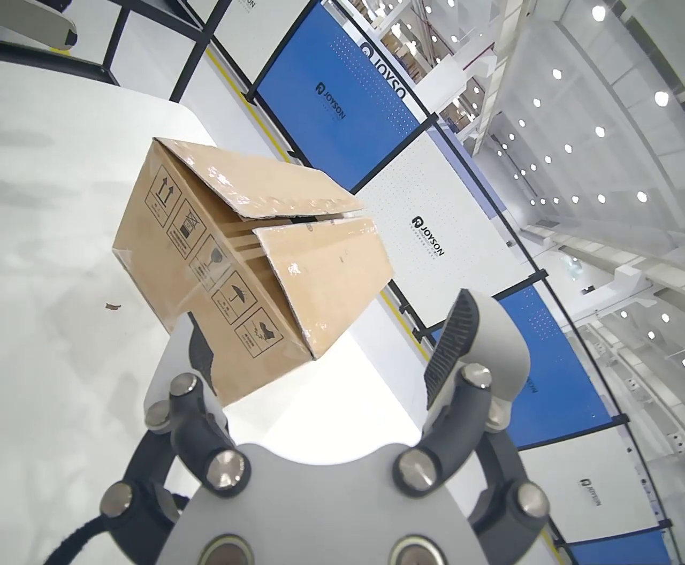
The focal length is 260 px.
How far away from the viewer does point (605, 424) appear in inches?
79.40

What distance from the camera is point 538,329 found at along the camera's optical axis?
2080 mm

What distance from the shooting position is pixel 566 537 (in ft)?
7.852

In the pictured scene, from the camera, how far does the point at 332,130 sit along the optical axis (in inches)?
93.46

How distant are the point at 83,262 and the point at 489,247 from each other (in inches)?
94.30

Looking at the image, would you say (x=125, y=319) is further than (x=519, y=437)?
No

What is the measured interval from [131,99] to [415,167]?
6.939 feet

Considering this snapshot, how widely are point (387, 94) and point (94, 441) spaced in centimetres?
263.0

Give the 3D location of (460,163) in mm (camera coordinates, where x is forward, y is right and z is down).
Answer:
(2011, 1011, -979)

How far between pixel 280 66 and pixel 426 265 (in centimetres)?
239.8

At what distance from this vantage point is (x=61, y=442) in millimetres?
198

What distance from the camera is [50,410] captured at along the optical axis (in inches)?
8.00

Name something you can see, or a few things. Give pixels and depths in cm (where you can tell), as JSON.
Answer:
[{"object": "tiny brown scrap", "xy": [112, 307], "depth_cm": 27.6}, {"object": "brown cardboard box", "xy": [241, 251]}]

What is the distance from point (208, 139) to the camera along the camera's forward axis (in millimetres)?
563

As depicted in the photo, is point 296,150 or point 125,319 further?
point 296,150

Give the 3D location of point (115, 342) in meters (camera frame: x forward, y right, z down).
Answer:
(0.264, -0.227, 0.058)

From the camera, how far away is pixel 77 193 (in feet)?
1.000

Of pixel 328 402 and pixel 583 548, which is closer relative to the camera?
pixel 328 402
